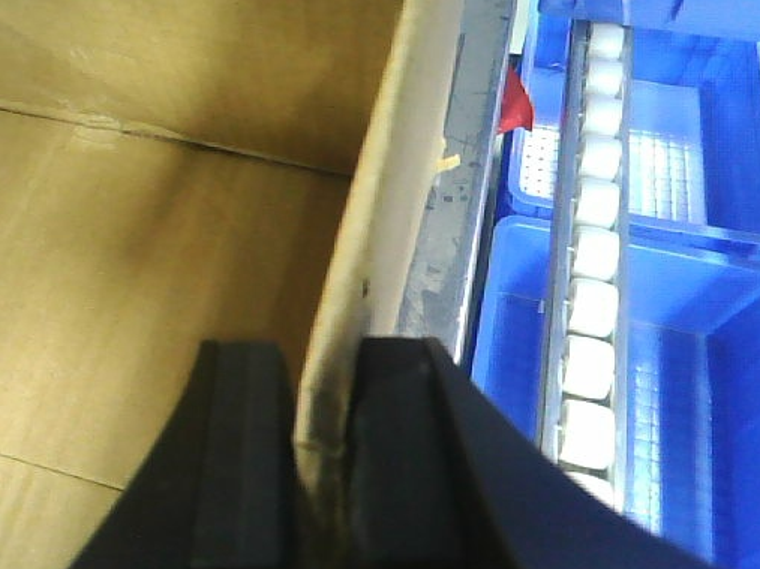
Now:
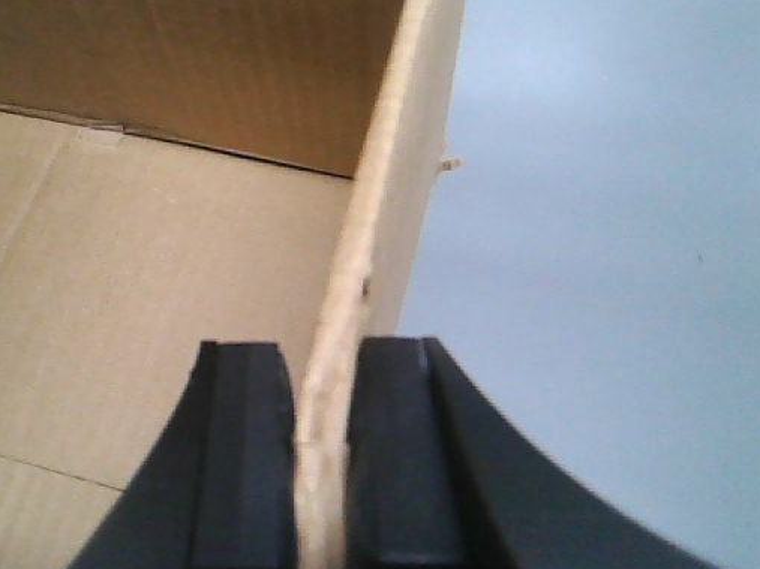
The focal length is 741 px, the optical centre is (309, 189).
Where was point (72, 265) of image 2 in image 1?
[71, 264]
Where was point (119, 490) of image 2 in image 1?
[118, 489]
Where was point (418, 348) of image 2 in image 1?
on the gripper
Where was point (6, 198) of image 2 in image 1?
[4, 197]
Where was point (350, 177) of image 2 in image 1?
[348, 176]
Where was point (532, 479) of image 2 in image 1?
on the gripper
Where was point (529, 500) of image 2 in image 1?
on the gripper
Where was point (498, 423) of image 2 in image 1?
on the gripper
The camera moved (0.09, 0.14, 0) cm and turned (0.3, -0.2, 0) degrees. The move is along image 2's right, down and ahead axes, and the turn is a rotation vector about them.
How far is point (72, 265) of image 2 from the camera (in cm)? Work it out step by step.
In image 1: (71, 264)
Lens distortion: small
Without the rotation = (71, 264) rotated by (-0.3, 0.2, 0) degrees = (74, 268)
Parallax in y = 268 - 265 = 3 px, too small to triangulate
Estimated depth ≈ 31.6 cm
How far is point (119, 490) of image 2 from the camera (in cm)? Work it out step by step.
In image 1: (118, 489)
Lens distortion: small
Without the rotation = (118, 489) rotated by (-0.3, 0.2, 0) degrees = (120, 493)
Parallax in y = 493 - 490 = 3 px, too small to triangulate
Estimated depth ≈ 28.0 cm
